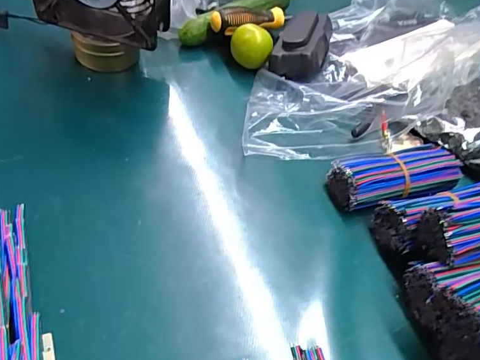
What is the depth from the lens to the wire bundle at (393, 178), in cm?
35.2
